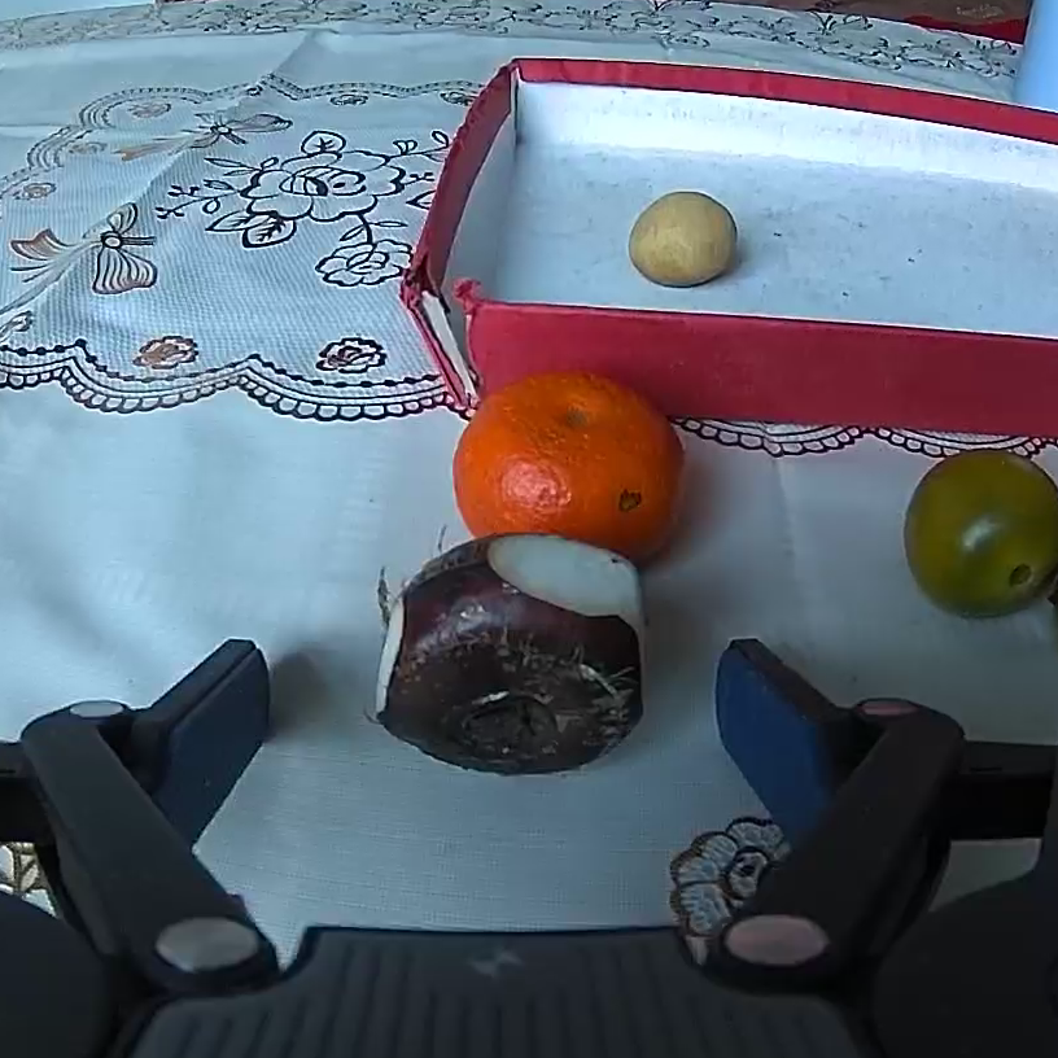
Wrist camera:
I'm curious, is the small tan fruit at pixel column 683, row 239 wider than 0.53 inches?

yep

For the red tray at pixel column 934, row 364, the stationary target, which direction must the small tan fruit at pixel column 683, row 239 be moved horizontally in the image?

right

